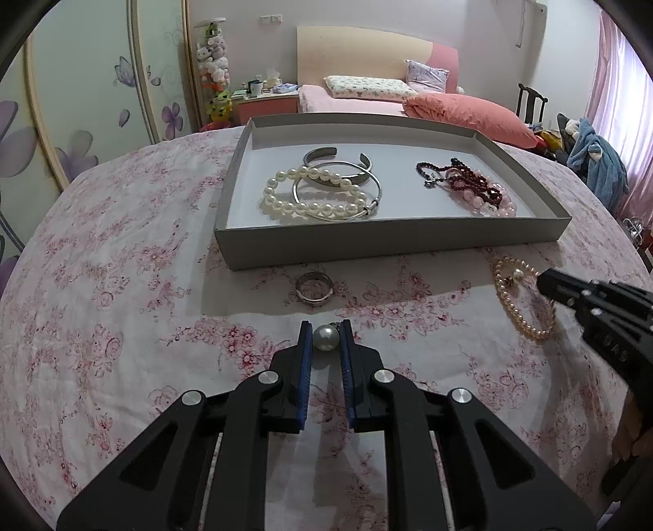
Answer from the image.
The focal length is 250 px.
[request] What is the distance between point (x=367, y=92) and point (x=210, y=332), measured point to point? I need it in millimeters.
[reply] 1845 mm.
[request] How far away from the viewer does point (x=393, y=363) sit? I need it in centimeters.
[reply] 12.0 cm.
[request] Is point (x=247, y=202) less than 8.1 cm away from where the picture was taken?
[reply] No.
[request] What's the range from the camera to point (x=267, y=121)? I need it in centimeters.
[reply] 26.1 cm.
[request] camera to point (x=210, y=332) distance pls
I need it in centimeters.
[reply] 12.7 cm.
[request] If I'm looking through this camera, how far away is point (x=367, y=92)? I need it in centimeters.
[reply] 143.9 cm.
